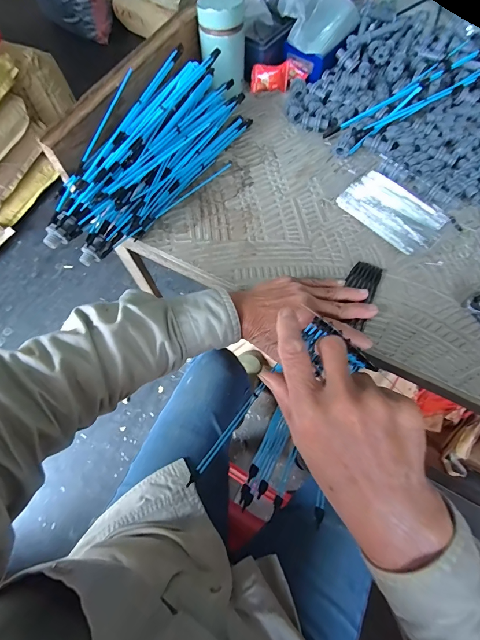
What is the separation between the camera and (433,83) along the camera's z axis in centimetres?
46.3

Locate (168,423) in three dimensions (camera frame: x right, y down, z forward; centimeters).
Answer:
(-11.3, 15.9, 52.0)

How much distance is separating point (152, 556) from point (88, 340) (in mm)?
264

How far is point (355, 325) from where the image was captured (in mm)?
364

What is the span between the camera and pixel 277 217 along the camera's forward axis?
0.42 m

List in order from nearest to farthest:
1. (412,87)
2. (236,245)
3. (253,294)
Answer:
1. (253,294)
2. (236,245)
3. (412,87)

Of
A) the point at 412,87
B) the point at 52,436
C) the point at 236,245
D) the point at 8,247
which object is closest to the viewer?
the point at 52,436

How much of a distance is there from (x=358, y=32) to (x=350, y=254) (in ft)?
1.24

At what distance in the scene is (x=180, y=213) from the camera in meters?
0.42

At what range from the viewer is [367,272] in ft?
1.27

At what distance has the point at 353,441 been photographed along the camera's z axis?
19.5cm

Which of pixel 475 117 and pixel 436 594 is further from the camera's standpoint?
pixel 475 117

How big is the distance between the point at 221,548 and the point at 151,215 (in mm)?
409

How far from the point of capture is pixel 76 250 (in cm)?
125.0

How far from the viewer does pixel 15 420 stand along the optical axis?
23.4 centimetres

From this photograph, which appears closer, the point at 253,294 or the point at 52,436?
the point at 52,436

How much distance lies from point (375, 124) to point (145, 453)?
0.59 m

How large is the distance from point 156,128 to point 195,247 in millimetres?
152

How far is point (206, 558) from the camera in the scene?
0.39 meters

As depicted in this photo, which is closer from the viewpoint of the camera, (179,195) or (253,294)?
(253,294)

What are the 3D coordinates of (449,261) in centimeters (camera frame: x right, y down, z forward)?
(25.2, -7.2, 39.4)

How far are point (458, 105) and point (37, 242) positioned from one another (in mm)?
1379

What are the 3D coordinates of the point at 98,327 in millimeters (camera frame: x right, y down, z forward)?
(-123, 5, 283)
